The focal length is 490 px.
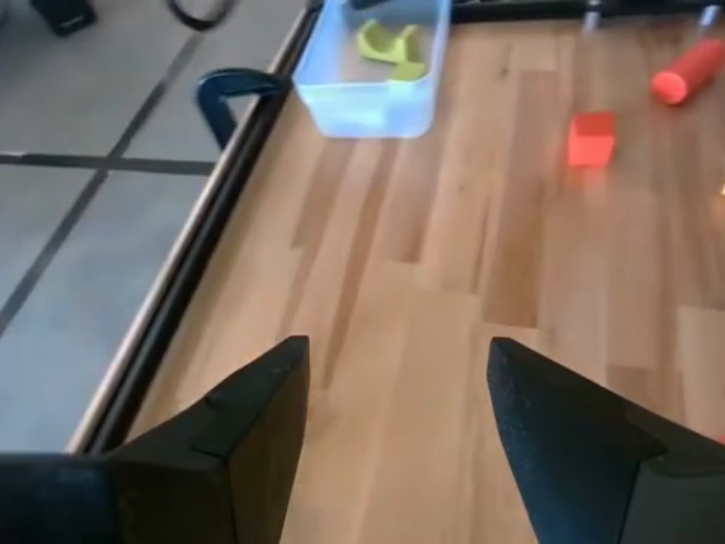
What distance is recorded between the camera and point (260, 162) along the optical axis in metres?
0.491

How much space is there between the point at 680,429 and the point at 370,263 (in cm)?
33.2

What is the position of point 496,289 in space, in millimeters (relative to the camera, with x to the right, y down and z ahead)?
(98, 13, 359)

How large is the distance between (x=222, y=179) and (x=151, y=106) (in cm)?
199.6

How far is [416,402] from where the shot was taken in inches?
12.77

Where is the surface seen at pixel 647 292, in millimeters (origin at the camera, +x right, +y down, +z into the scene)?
(197, 14, 335)

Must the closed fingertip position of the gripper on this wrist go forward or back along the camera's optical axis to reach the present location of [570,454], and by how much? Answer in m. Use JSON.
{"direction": "back", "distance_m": 0.035}

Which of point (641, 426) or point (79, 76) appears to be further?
point (79, 76)

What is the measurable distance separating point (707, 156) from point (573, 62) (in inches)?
6.38

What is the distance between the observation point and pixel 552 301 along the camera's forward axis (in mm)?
345

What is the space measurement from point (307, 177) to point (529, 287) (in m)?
0.229

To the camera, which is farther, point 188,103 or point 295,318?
point 188,103

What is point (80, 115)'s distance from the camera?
2.258 m

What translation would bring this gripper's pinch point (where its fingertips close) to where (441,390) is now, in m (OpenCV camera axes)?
(0.043, 0.059, 0.216)

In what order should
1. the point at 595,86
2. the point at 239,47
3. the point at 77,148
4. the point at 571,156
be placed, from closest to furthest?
the point at 571,156 → the point at 595,86 → the point at 77,148 → the point at 239,47

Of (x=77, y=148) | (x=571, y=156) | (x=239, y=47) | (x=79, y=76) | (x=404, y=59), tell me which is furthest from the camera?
(x=79, y=76)

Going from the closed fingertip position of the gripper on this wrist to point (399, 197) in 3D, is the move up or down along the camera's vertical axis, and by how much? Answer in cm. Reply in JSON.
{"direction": "up", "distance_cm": 8.5}

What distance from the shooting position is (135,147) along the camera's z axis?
2.034 metres

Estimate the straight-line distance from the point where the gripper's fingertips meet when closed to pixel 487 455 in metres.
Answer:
0.219

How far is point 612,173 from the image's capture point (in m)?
0.398

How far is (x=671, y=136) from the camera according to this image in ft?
1.333

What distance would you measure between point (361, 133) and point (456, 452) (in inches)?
12.07

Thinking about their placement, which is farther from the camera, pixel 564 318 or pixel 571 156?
pixel 571 156

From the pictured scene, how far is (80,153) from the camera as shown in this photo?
2085 millimetres

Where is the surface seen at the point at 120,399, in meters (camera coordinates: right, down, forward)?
(-0.179, 0.094, 0.359)

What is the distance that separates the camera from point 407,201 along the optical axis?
1.389 ft

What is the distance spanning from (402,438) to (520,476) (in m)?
0.233
